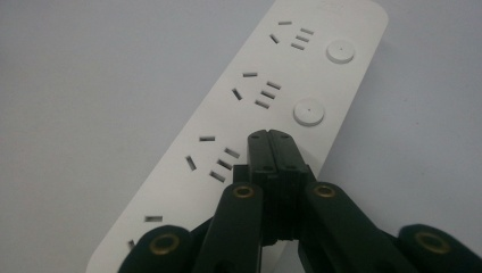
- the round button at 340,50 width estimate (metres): 0.014
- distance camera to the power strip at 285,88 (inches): 5.0
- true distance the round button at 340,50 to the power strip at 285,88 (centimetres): 3.8
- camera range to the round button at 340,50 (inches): 5.2
